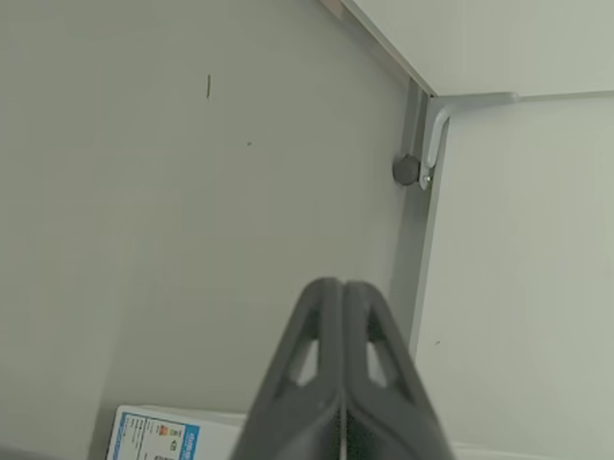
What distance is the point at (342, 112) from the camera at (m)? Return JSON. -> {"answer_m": 0.941}
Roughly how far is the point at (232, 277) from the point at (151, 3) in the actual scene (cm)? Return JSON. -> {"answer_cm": 30.4}
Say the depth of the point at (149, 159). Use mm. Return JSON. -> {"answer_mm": 644}
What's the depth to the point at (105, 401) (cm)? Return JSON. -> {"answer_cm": 61.9}
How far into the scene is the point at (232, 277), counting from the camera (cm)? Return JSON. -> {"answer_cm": 76.0}
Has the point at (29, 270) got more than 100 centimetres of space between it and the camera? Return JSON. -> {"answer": false}
